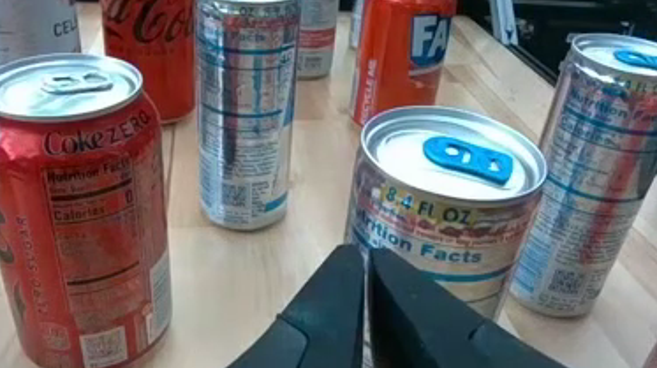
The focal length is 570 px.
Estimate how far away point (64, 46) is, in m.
0.322
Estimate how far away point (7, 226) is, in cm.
19.6
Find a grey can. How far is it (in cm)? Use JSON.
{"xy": [247, 4], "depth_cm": 26.8}
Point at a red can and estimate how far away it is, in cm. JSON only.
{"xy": [67, 157], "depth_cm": 18.5}
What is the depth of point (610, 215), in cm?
25.9
